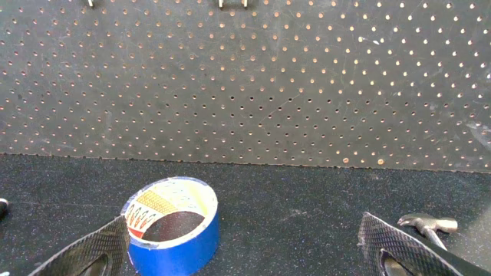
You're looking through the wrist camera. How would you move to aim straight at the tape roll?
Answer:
59 mm left; 114 mm down
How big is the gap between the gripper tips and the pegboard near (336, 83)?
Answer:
around 267 mm
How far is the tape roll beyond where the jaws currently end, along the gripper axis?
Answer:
around 66 mm
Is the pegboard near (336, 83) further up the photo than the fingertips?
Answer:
yes
